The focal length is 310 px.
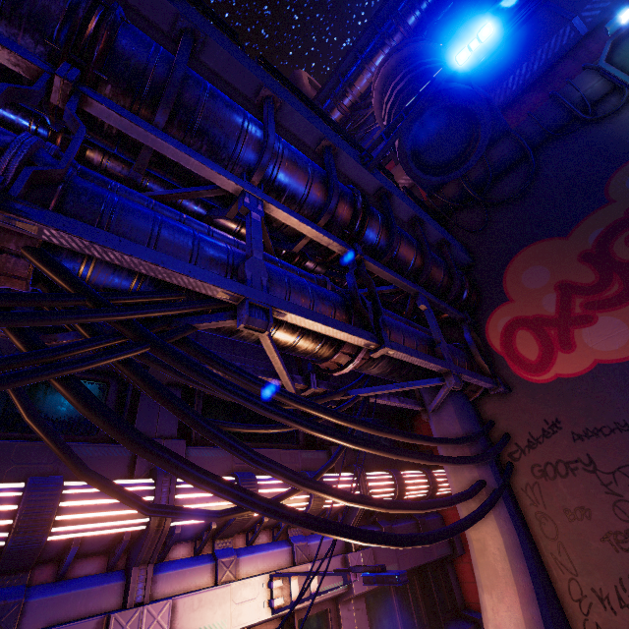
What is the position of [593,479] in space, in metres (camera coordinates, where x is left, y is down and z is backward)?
(-6.38, 3.77, -7.20)

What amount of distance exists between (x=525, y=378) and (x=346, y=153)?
25.1 feet

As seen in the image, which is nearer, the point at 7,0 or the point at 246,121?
the point at 7,0

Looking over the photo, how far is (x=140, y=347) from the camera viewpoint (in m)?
3.22

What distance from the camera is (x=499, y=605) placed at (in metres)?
6.25

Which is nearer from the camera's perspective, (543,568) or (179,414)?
(179,414)

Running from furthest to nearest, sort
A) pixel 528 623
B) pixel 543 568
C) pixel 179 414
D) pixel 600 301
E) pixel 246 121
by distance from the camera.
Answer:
pixel 600 301 > pixel 543 568 > pixel 528 623 > pixel 246 121 > pixel 179 414

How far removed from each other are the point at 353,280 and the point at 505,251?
23.1 feet

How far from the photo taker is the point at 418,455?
5391 millimetres

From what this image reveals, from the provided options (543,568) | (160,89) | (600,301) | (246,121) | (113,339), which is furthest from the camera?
(600,301)

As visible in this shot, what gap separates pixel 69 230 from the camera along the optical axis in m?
2.75

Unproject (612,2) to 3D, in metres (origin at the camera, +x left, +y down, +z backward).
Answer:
(-11.00, -11.51, -11.60)

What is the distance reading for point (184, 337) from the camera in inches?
152

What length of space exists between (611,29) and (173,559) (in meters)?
16.4

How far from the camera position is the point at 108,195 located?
11.8ft

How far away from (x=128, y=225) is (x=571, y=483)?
408 inches

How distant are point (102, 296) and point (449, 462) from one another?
6.23m

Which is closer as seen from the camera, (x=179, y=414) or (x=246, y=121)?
(x=179, y=414)

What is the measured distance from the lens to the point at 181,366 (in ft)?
11.3

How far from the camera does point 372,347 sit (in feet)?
17.6

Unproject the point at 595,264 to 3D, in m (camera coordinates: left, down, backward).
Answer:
(-7.40, -1.31, -8.30)

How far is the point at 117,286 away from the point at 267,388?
2.22m

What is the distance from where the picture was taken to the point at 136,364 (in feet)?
11.6
